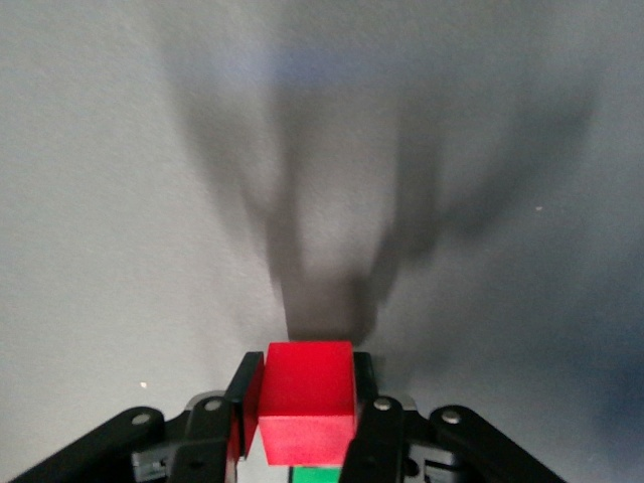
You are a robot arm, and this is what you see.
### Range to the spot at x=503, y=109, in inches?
About 5 inches.

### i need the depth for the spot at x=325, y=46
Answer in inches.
Roughly 5 inches.

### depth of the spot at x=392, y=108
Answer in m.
That's 0.13 metres.

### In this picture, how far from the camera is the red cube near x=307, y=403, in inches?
5 inches.

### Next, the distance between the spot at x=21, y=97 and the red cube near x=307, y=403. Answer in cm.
I get 14 centimetres.

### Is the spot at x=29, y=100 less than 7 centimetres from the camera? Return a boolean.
false

